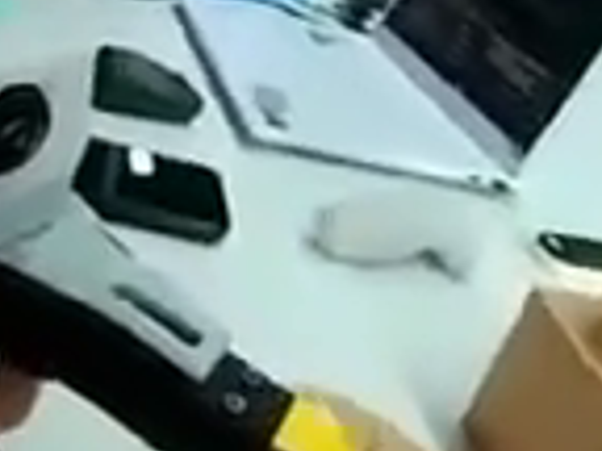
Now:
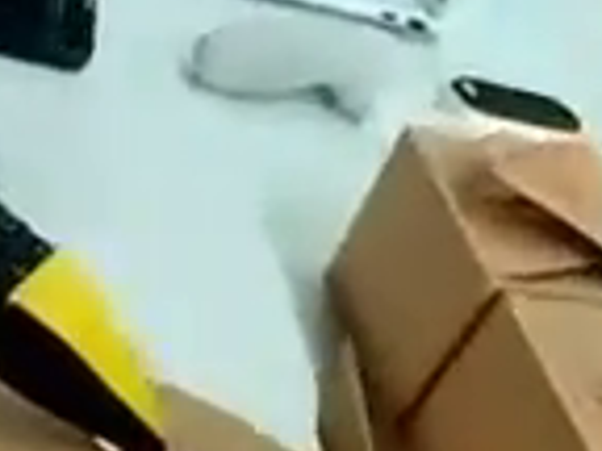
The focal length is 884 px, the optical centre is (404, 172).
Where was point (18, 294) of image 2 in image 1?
[280, 439]
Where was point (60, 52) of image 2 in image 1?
[197, 226]
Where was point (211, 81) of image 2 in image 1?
[334, 251]
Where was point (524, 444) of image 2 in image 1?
out of view
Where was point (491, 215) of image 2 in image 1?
out of view
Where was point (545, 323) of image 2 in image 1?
out of view
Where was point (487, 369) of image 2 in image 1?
out of view
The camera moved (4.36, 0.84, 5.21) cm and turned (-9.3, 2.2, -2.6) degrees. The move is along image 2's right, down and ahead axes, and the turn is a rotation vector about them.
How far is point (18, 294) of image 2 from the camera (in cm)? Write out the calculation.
In image 1: (280, 439)
Lens distortion: too large to triangulate
Depth ~ 17.6 cm
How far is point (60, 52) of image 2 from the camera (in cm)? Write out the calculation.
In image 1: (197, 226)
Lens distortion: too large to triangulate
Depth ~ 42.2 cm
